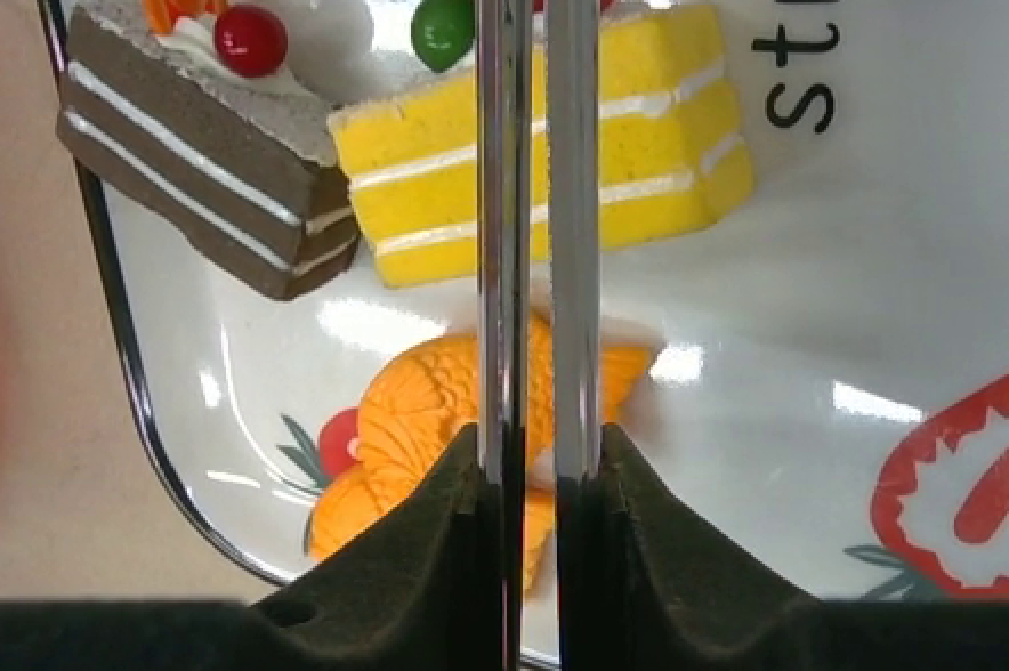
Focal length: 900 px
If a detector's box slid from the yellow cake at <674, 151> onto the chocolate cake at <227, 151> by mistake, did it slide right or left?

left

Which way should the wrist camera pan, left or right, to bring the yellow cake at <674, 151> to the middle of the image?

right

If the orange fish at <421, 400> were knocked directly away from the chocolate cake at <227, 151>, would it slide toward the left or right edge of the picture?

right

